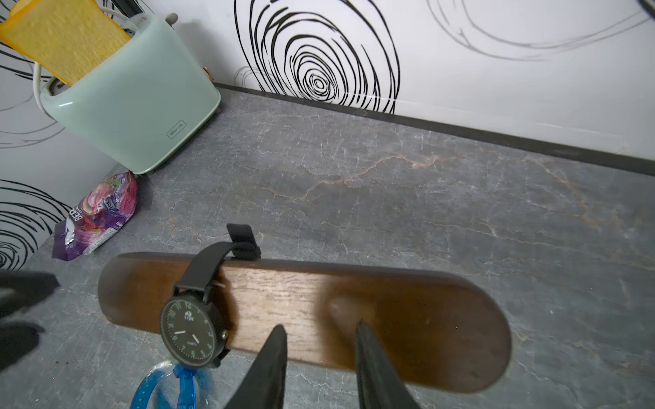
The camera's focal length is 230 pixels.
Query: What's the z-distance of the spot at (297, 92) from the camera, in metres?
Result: 0.471 m
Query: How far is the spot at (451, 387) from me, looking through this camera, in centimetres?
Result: 9.8 cm
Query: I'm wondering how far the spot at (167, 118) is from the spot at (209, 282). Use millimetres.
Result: 404 mm
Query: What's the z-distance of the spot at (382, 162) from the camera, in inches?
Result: 13.0 in
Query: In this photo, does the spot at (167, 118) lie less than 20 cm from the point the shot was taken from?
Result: no
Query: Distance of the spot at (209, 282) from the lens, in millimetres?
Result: 129 mm
